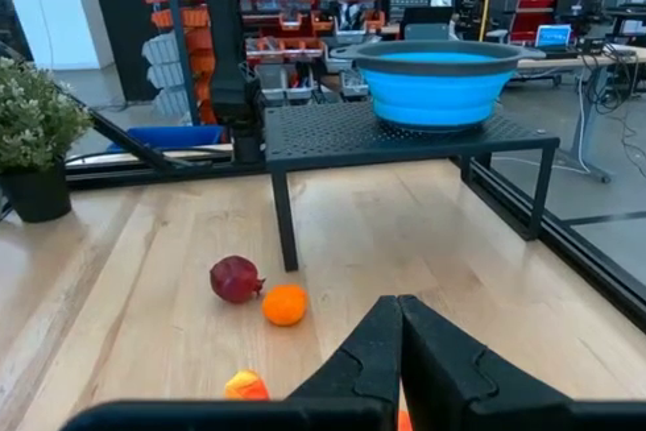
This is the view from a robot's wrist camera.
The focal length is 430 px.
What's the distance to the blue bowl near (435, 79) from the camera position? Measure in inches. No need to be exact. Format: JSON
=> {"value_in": 17}
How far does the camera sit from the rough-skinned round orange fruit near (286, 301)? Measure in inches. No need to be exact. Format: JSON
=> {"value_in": 16}
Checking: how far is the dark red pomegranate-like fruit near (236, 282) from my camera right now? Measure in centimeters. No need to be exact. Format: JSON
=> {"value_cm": 42}
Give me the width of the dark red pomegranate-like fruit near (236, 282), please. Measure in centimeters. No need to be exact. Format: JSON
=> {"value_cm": 5}
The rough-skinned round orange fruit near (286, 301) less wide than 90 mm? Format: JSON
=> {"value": true}
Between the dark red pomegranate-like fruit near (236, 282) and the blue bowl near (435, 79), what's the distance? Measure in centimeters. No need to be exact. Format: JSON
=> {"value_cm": 29}
